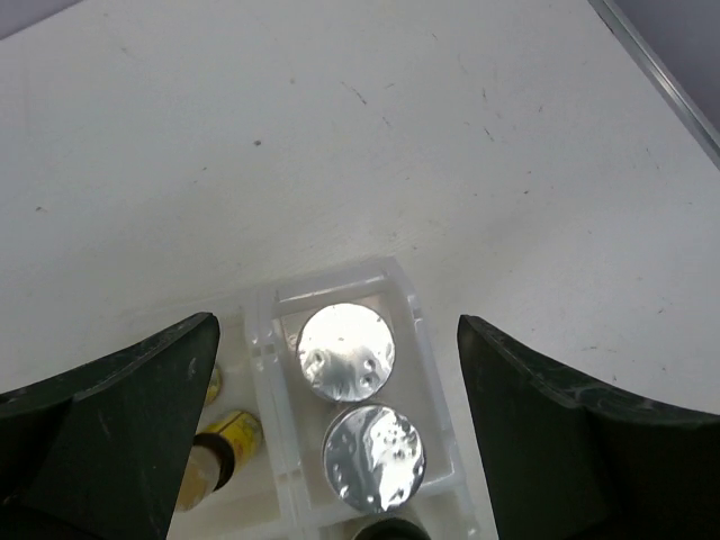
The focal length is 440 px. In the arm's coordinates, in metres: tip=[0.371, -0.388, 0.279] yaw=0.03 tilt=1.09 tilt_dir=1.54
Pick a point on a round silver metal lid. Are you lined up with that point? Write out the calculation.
Round silver metal lid: pixel (345, 345)
Where the gripper would land if lowered straight down: (324, 340)
Error right in the picture ≈ 0.012 m
Error up in the picture ≈ -0.003 m
Picture right, in the arm's axes = (cos(yaw), sin(yaw)) = (cos(0.03), sin(0.03)) = (1.000, 0.030)
Picture up, in the arm's axes = (-sin(yaw), cos(yaw)) = (-0.030, 1.000)
Move = error right × picture right + error up × picture up = 0.012 × (1.000, 0.030) + (-0.003) × (-0.030, 1.000) = (0.012, -0.003) m
Goal = tip + move = (0.371, -0.388) + (0.012, -0.003) = (0.383, -0.391) m
Distance to move = √(0.012² + (-0.003)²) = 0.012 m
Lined up (within 0.02 m)? 0.012 < 0.02, so yes
